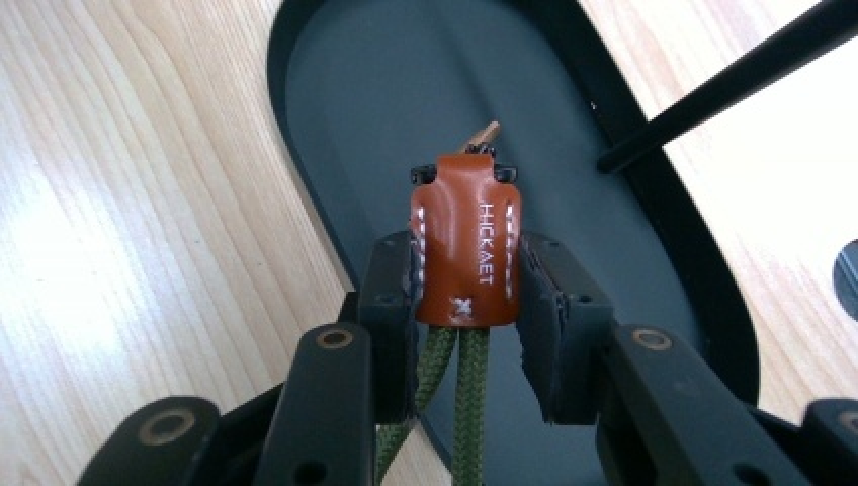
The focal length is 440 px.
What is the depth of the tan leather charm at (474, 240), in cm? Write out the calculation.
True size ≈ 2.1 cm
Opposite edges: (417, 240), (517, 240)
Size in the image = 517 − 417 = 100 px
Distance from the camera = focal length × true size / size in the image = 440 × 2.1 / 100 = 9.2 cm
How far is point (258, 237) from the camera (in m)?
0.211
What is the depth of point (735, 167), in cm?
23.6
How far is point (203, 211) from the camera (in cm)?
21.1
